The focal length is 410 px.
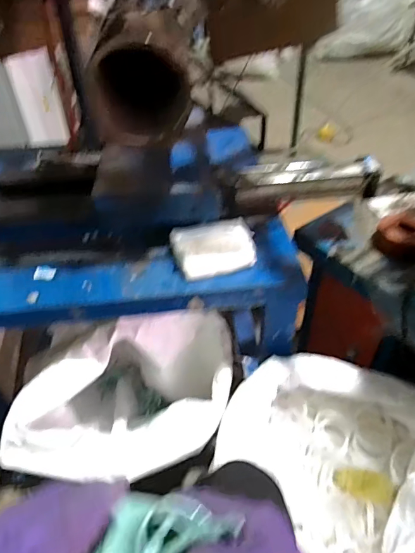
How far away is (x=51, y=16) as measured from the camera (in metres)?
0.818

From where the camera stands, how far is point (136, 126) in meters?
0.677

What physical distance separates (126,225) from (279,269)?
26.4 centimetres

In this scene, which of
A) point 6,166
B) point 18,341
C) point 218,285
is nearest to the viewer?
point 218,285

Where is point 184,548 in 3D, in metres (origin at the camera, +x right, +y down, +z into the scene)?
(-0.019, 0.226, 0.343)

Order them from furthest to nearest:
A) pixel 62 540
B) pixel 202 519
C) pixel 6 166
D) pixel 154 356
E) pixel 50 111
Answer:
pixel 50 111, pixel 6 166, pixel 154 356, pixel 202 519, pixel 62 540

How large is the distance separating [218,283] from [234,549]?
398 millimetres

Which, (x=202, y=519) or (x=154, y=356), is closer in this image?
(x=202, y=519)

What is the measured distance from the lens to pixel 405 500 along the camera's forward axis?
602 mm

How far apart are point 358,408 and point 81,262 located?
1.823ft

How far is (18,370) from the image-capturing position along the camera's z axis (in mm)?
1393

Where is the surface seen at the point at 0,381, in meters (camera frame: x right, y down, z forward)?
(-0.657, 0.335, 1.313)

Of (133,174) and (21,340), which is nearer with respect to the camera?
(133,174)

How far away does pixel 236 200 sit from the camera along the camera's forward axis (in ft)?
2.457

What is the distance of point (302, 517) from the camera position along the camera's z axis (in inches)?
25.13

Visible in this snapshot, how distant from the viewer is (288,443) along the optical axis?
0.728m

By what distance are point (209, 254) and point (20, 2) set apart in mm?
632

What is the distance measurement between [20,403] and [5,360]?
696mm

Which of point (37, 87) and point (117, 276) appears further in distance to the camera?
point (37, 87)

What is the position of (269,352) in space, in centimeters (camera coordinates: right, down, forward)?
(11.3, 14.0, 75.7)

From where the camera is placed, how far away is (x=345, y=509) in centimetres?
62.3

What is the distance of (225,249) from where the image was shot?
67.5 centimetres

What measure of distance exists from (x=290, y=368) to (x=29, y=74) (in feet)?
4.445
